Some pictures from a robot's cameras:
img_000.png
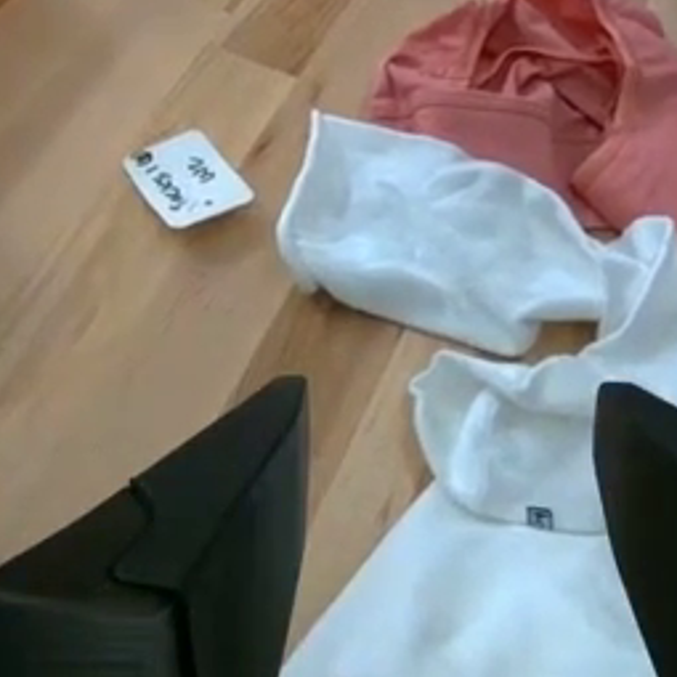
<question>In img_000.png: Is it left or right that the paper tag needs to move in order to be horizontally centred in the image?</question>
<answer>Right.</answer>
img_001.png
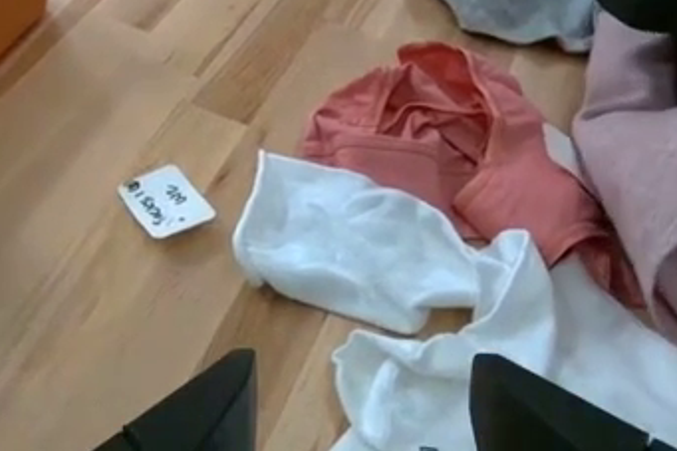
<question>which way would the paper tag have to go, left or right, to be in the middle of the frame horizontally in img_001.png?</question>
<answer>Right.</answer>
